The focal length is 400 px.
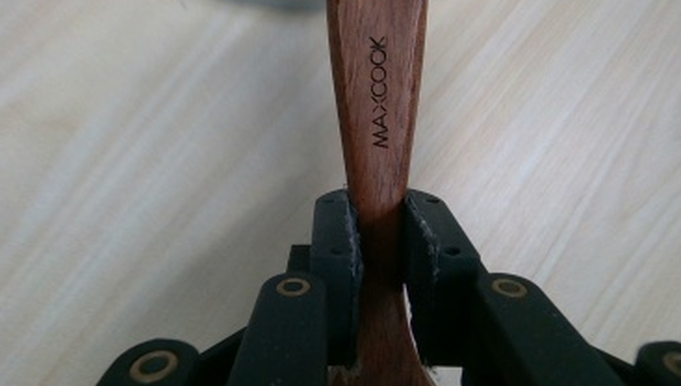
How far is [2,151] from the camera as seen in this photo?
12.9 cm

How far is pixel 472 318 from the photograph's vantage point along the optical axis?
73 millimetres

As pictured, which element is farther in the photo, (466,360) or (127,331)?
(127,331)

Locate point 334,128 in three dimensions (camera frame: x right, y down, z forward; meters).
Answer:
(-0.002, -0.022, 0.141)

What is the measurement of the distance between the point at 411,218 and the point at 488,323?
0.102ft

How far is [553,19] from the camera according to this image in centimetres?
15.6

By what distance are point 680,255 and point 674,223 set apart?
0.012 metres

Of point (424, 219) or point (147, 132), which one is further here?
point (147, 132)

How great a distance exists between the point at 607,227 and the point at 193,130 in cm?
15.1

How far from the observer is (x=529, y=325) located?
6.0cm

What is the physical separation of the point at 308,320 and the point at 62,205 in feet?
0.355

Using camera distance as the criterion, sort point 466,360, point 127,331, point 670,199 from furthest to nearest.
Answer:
point 670,199 → point 127,331 → point 466,360

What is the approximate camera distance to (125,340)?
4.92 inches

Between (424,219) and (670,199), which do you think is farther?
(670,199)

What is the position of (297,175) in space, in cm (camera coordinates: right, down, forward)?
(-1.4, -0.6, 13.7)

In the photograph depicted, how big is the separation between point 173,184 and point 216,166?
0.015 meters

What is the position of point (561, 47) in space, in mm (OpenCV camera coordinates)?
(85, -56, 154)

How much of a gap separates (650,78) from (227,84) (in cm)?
16.1

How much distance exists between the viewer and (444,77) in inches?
5.82

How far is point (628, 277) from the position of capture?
14.4 centimetres

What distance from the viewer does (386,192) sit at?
0.091 m

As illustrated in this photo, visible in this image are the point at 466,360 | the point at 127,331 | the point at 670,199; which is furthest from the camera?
the point at 670,199

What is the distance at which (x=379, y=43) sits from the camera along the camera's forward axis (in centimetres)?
8.5
